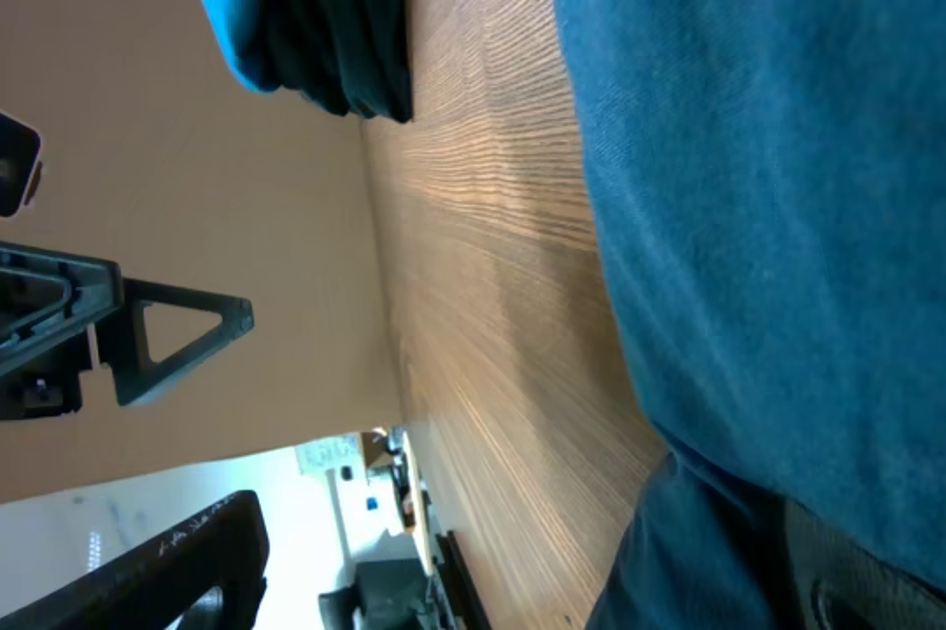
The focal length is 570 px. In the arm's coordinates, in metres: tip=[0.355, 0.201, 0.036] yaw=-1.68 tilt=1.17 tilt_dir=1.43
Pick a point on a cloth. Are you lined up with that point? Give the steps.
Cloth: pixel (316, 46)
Where the gripper would land if it went straight down: (723, 465)
Offset right in the image ≈ -0.401 m
Offset up in the image ≈ 0.090 m
Image right, in the arm's axes = (cos(yaw), sin(yaw)) = (cos(-1.68), sin(-1.68)) = (-0.109, -0.994)
Image up, in the arm's axes = (-sin(yaw), cos(yaw)) = (0.994, -0.109)
Move = offset right * image right + offset up * image up = -0.401 * (-0.109, -0.994) + 0.090 * (0.994, -0.109) = (0.133, 0.389) m
Goal = tip + move = (0.355, 0.201) + (0.133, 0.389) = (0.488, 0.590) m
Length of the move = sqrt(0.133^2 + 0.389^2) = 0.411 m
Lined up (within 0.02 m)? 0.411 >= 0.02, so no
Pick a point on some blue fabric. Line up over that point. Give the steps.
Blue fabric: pixel (841, 147)
Where the gripper would land if it went straight down: (723, 465)
Offset right in the image ≈ 0.013 m
Offset up in the image ≈ 0.060 m
Image right, in the arm's axes = (cos(yaw), sin(yaw)) = (cos(-1.68), sin(-1.68)) = (-0.109, -0.994)
Image up, in the arm's axes = (-sin(yaw), cos(yaw)) = (0.994, -0.109)
Move = offset right * image right + offset up * image up = 0.013 * (-0.109, -0.994) + 0.060 * (0.994, -0.109) = (0.058, -0.019) m
Goal = tip + move = (0.355, 0.201) + (0.058, -0.019) = (0.413, 0.182) m
Length of the move = sqrt(0.058^2 + (-0.019)^2) = 0.061 m
Lined up already (within 0.02 m)? 0.061 >= 0.02, so no
